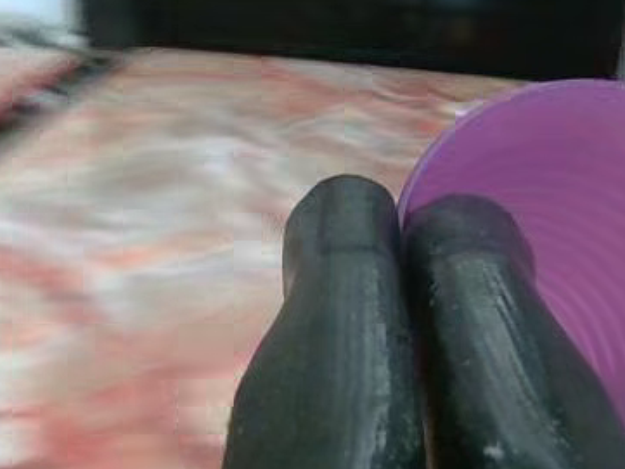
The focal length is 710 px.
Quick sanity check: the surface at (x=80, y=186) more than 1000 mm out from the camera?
nope
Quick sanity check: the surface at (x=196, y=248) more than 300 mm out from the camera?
yep
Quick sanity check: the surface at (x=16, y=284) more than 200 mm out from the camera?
yep
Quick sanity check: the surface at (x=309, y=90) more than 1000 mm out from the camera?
nope
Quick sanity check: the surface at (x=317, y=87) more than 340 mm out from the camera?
yep
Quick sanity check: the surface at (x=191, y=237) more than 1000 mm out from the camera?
nope
